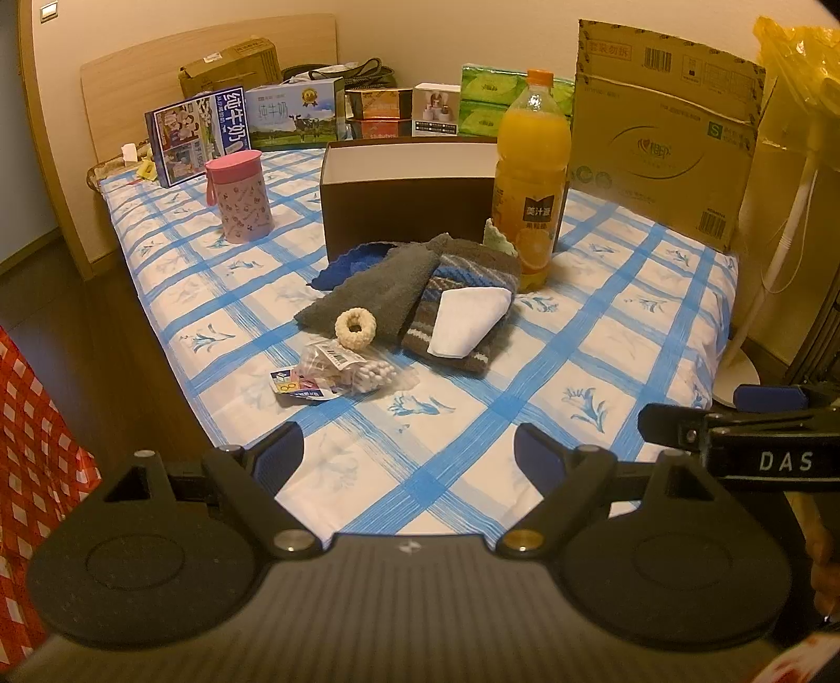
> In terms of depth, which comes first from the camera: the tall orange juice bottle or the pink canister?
The tall orange juice bottle
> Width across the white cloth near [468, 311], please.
5 centimetres
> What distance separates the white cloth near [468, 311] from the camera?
38 centimetres
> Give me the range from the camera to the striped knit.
42 centimetres
